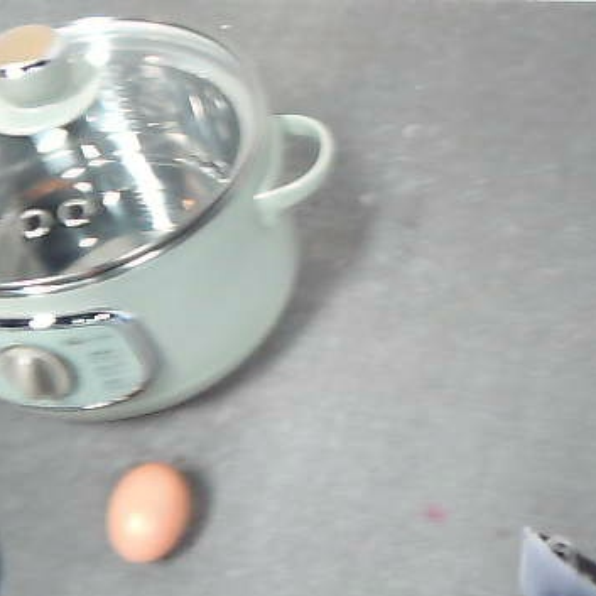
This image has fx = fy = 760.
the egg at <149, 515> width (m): 0.046
